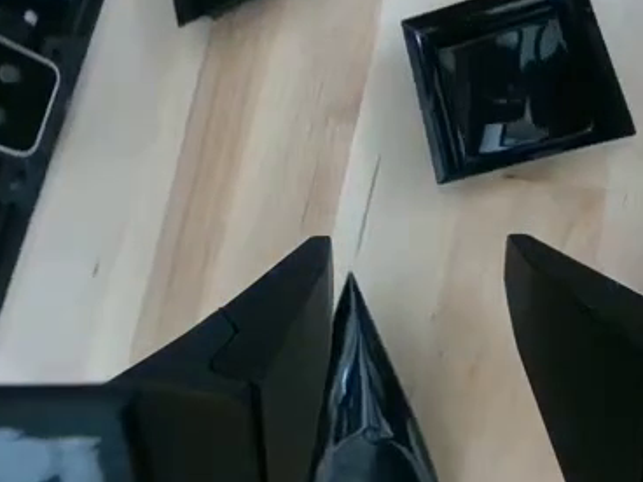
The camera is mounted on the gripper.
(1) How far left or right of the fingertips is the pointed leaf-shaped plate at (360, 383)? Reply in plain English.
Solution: 0.015 m left to line up with the pointed leaf-shaped plate at (360, 383).
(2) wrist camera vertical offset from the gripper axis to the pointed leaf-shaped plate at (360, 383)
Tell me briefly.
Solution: A correction of 0.068 m down.
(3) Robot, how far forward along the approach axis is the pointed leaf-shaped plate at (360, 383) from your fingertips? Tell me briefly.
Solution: About 0.046 m, forward only.
